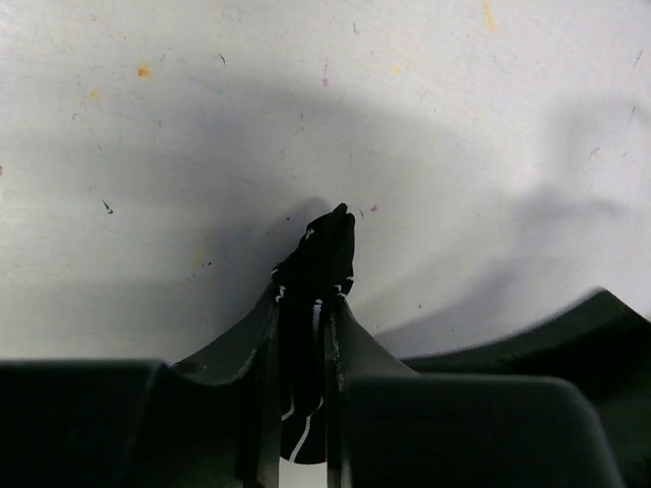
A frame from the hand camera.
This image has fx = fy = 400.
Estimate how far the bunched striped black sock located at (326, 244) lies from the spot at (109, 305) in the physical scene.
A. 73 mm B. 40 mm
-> A.
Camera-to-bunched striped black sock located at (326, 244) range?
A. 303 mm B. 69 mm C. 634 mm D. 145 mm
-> D.
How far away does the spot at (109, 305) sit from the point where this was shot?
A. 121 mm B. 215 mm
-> A.
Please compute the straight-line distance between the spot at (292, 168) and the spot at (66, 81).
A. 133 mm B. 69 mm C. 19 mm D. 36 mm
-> B.
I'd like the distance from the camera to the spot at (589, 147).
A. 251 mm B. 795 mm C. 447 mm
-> A.
